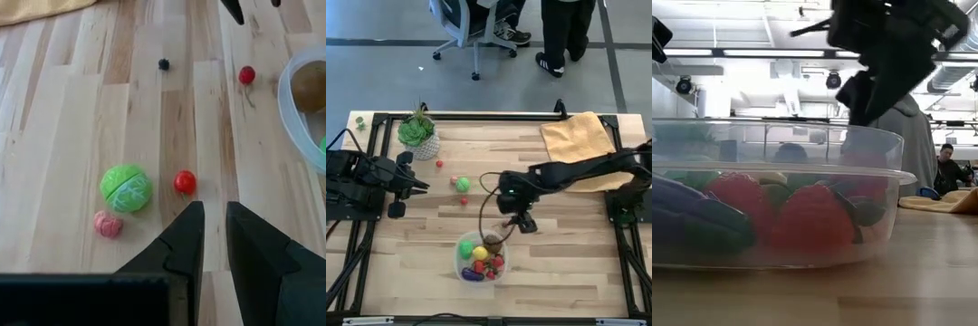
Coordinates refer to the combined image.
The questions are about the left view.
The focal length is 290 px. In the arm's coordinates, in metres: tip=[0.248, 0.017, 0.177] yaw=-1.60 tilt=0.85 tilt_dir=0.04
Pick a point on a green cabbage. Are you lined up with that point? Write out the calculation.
Green cabbage: pixel (124, 188)
Where the gripper would land if lowered straight down: (221, 281)
Offset right in the image ≈ -0.088 m
Offset up in the image ≈ 0.078 m
Image right, in the arm's axes = (cos(yaw), sin(yaw)) = (cos(-1.60), sin(-1.60)) = (-0.029, -1.000)
Image up, in the arm's axes = (-sin(yaw), cos(yaw)) = (1.000, -0.029)
Move = offset right * image right + offset up * image up = -0.088 * (-0.029, -1.000) + 0.078 * (1.000, -0.029) = (0.081, 0.086) m
Goal = tip + move = (0.248, 0.017) + (0.081, 0.086) = (0.329, 0.103) m
Distance to move = sqrt(0.081^2 + 0.086^2) = 0.118 m
Lined up (within 0.02 m)? 0.118 >= 0.02, so no
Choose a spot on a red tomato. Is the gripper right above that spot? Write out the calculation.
Red tomato: pixel (184, 182)
Where the gripper would land if lowered straight down: (221, 281)
Offset right in the image ≈ -0.035 m
Offset up in the image ≈ 0.093 m
Image right, in the arm's axes = (cos(yaw), sin(yaw)) = (cos(-1.60), sin(-1.60)) = (-0.029, -1.000)
Image up, in the arm's axes = (-sin(yaw), cos(yaw)) = (1.000, -0.029)
Move = offset right * image right + offset up * image up = -0.035 * (-0.029, -1.000) + 0.093 * (1.000, -0.029) = (0.094, 0.032) m
Goal = tip + move = (0.248, 0.017) + (0.094, 0.032) = (0.342, 0.049) m
Distance to move = sqrt(0.094^2 + 0.032^2) = 0.099 m
Lined up (within 0.02 m)? 0.099 >= 0.02, so no
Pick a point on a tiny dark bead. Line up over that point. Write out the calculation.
Tiny dark bead: pixel (164, 64)
Where the gripper would land if lowered straight down: (221, 281)
Offset right in the image ≈ -0.065 m
Offset up in the image ≈ 0.271 m
Image right, in the arm's axes = (cos(yaw), sin(yaw)) = (cos(-1.60), sin(-1.60)) = (-0.029, -1.000)
Image up, in the arm's axes = (-sin(yaw), cos(yaw)) = (1.000, -0.029)
Move = offset right * image right + offset up * image up = -0.065 * (-0.029, -1.000) + 0.271 * (1.000, -0.029) = (0.273, 0.057) m
Goal = tip + move = (0.248, 0.017) + (0.273, 0.057) = (0.521, 0.074) m
Distance to move = sqrt(0.273^2 + 0.057^2) = 0.279 m
Lined up before moving (within 0.02 m)? 0.279 >= 0.02, so no
